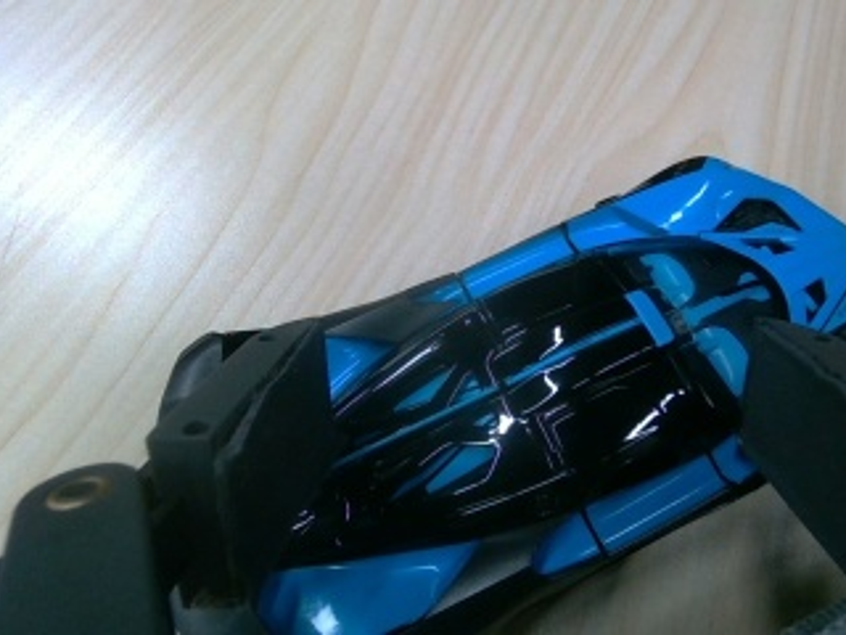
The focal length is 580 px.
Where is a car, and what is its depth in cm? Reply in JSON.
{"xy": [538, 379], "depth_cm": 10.3}
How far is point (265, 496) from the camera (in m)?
0.070
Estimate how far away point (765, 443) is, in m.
0.084
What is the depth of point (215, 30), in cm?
20.0
